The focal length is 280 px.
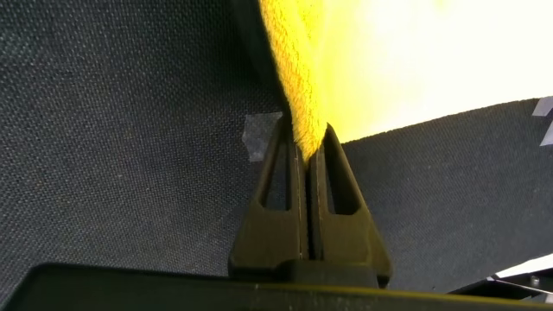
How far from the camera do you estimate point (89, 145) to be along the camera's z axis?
0.368 ft

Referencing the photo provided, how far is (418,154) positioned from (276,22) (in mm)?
126

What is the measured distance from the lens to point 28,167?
109mm

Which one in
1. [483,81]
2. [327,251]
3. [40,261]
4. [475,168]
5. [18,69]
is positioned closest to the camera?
[327,251]

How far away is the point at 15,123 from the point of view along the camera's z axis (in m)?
0.101

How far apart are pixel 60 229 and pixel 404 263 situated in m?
0.230

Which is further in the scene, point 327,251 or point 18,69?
point 18,69

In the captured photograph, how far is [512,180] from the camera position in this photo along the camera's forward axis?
21.7cm

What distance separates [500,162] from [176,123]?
22.5 centimetres

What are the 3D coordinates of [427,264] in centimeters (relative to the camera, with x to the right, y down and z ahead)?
(13.2, 9.3, 23.3)

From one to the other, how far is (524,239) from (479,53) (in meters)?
0.232

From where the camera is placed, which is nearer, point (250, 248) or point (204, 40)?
point (250, 248)

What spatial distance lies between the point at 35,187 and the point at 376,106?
15.8cm

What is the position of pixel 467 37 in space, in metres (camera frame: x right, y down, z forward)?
(0.099, -0.059, 0.139)

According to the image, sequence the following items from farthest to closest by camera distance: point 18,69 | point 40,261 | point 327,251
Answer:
1. point 40,261
2. point 18,69
3. point 327,251

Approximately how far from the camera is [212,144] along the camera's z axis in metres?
0.129

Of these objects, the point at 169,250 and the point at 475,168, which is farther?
the point at 475,168

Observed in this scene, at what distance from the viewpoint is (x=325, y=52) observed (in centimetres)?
12.1

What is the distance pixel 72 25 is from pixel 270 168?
0.083 m

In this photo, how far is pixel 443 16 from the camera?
0.427 ft

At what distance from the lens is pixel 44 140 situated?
107 mm

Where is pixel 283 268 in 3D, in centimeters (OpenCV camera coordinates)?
(0.3, 2.8, 6.7)

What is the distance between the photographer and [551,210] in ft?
0.855
